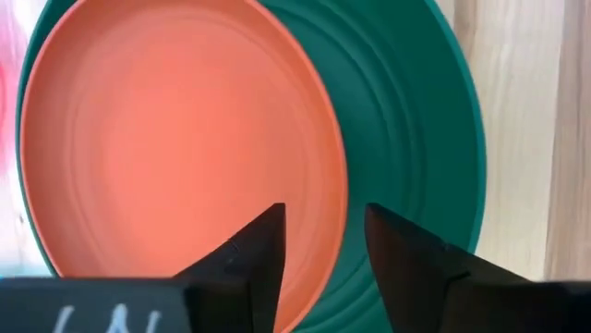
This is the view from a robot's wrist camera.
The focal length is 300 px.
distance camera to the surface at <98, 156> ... 0.177 m
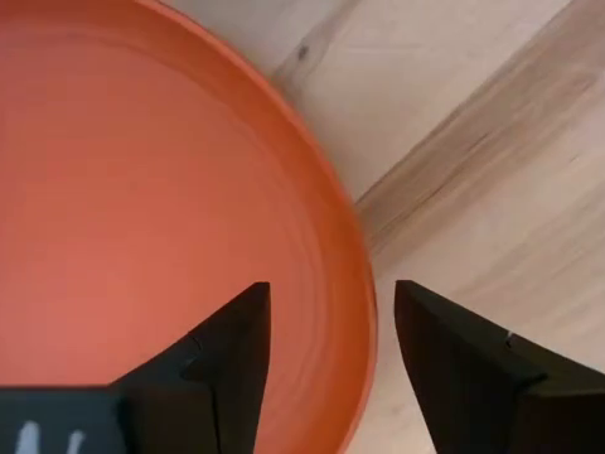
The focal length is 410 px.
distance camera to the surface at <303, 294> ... 0.150 m
